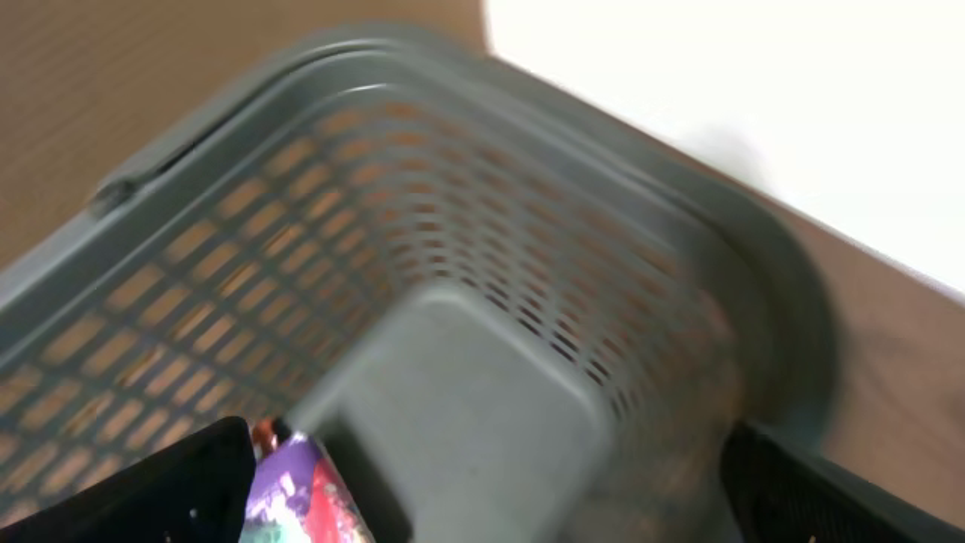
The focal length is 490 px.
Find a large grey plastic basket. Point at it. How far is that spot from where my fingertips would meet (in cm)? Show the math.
Where the fingertips would meet: at (480, 446), depth: about 9.5 cm
Large grey plastic basket: at (400, 257), depth: about 40.8 cm
Ahead = object depth - fingertip depth = 40.8 - 9.5 = 31.3 cm
Right of the fingertips: about -7.0 cm
Down from the fingertips: about -4.7 cm
Total distance = sqrt(ahead^2 + right^2 + down^2) = sqrt(31.3^2 + (-7.0)^2 + (-4.7)^2) = 32.4 cm
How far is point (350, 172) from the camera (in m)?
0.313
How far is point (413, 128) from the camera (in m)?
0.285
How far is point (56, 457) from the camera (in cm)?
27.3
